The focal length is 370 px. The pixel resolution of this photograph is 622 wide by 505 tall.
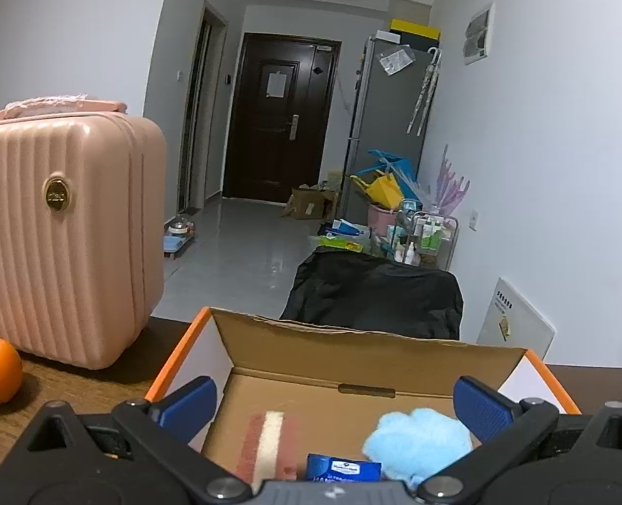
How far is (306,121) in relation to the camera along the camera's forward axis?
4.36 metres

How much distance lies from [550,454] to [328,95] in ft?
15.14

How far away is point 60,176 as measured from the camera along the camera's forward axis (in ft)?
0.78

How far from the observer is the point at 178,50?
8.243 ft

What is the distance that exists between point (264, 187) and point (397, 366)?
4453mm

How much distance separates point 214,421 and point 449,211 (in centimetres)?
193.2

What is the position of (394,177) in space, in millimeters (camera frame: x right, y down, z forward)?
(551, -510, 2434)

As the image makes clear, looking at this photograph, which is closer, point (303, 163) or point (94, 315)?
point (94, 315)

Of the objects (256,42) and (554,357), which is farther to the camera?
(256,42)

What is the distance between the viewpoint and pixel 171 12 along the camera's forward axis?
2163 mm

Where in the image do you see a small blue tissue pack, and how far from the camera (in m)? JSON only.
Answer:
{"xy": [343, 467], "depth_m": 0.225}

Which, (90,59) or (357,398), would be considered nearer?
(357,398)

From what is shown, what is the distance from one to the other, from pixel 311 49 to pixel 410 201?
9.722 ft

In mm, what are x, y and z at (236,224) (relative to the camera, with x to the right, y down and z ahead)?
(-725, -276, 3598)

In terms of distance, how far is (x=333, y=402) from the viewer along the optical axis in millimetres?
334

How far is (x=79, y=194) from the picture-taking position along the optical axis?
0.24 meters

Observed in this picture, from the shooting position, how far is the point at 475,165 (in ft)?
5.55

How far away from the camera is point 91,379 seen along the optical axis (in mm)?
303
